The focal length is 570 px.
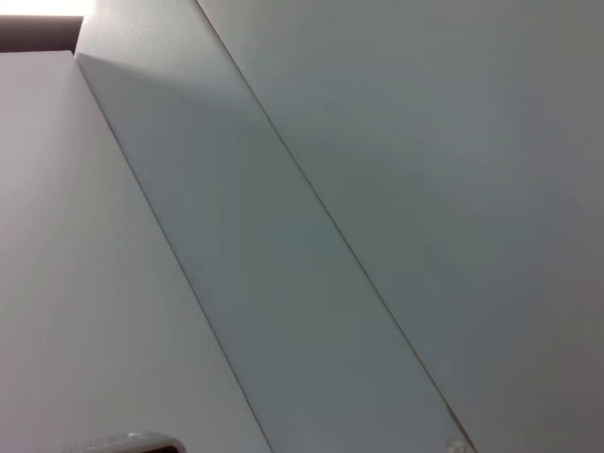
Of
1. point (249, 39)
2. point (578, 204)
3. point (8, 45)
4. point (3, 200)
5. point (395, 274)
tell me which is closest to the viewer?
point (578, 204)

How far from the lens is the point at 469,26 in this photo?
50.9 cm

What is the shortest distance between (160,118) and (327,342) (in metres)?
0.468

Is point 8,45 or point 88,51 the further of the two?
point 8,45

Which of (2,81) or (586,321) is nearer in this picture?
(586,321)

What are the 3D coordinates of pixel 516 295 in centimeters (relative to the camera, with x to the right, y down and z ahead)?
(19.1, 6.3, 52.8)

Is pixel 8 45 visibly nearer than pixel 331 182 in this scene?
No

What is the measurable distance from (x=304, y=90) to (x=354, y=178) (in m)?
0.126

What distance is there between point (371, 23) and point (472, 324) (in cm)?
32.1

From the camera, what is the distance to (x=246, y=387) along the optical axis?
2.995 feet

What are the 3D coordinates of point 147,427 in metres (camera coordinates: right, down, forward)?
(-0.231, 0.288, 0.829)

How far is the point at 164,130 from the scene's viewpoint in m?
0.942

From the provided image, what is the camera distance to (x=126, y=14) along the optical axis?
0.953 m

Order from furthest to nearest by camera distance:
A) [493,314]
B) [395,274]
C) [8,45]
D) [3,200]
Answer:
[8,45] → [3,200] → [395,274] → [493,314]

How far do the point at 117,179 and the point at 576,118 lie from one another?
0.798 metres

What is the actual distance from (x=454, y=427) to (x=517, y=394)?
0.096 meters

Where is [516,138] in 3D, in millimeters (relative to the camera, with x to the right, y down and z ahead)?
(180, -77, 497)

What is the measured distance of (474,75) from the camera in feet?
1.688

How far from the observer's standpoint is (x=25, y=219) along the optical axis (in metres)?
0.906

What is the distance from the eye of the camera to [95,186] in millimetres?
1003

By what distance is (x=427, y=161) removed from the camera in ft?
1.869

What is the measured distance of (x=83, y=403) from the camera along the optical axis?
807 millimetres

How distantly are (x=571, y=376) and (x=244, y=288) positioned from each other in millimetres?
483
